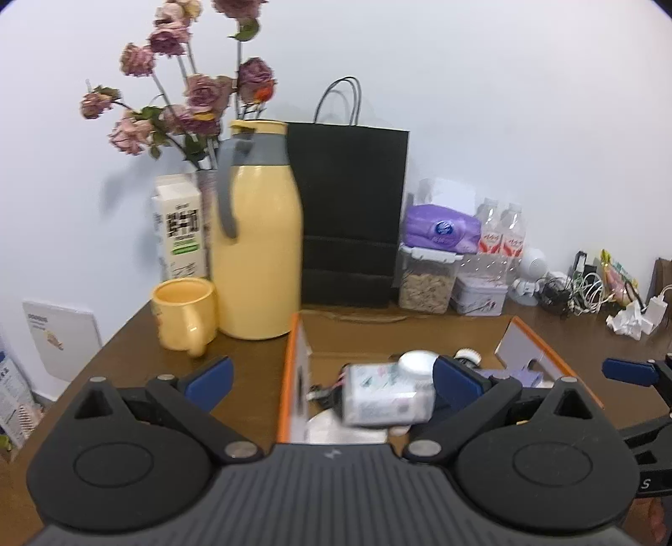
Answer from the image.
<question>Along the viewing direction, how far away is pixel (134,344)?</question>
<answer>around 398 mm</answer>
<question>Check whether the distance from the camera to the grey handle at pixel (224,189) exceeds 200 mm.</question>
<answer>yes</answer>
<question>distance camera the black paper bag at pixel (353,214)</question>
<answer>around 533 mm</answer>
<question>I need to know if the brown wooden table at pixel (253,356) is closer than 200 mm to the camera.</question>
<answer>no</answer>
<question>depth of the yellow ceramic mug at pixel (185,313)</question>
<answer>around 369 mm</answer>
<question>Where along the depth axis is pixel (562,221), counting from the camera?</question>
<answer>around 640 mm</answer>
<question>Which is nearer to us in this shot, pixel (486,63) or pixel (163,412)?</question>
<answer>pixel (163,412)</answer>
